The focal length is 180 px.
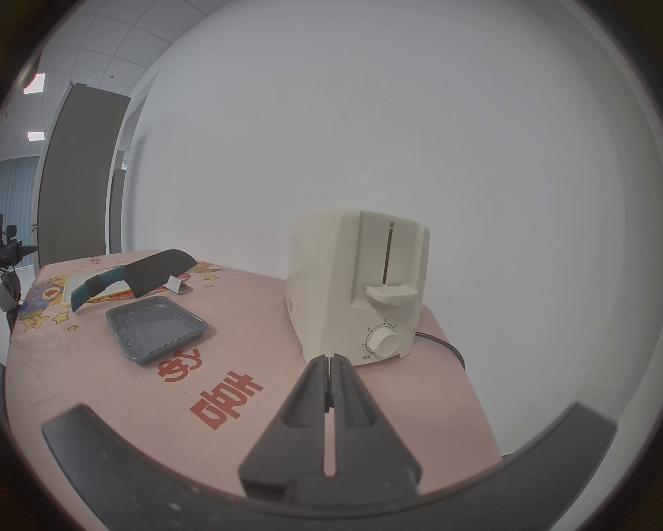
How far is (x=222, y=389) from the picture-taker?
12.3cm

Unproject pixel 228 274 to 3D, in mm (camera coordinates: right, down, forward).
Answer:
(-285, 25, 458)

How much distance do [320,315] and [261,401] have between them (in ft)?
0.298

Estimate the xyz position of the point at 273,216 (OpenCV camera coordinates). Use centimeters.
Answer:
(-15.4, -13.1, 45.7)

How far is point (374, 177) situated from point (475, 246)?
10.63 inches

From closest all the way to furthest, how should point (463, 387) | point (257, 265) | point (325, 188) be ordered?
point (463, 387)
point (325, 188)
point (257, 265)

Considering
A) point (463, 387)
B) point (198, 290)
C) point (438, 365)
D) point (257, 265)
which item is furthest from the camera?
point (257, 265)

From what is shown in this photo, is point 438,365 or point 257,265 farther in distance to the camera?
point 257,265

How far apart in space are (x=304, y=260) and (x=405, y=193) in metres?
0.289

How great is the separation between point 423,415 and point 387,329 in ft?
0.282

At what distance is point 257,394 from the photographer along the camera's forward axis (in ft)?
0.416

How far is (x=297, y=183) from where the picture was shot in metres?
0.426

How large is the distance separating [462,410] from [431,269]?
0.984 feet

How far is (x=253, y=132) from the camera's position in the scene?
0.443m

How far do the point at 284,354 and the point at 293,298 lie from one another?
0.244 ft

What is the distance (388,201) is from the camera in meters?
0.370

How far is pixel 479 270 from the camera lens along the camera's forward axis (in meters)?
0.328

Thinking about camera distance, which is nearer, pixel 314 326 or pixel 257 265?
pixel 314 326

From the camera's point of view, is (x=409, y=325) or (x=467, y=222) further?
(x=467, y=222)

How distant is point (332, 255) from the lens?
14.4 cm

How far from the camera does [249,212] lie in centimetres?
47.8

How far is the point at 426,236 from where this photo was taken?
0.179 metres

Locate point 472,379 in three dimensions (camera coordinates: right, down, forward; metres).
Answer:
(0.380, 0.306, 0.351)
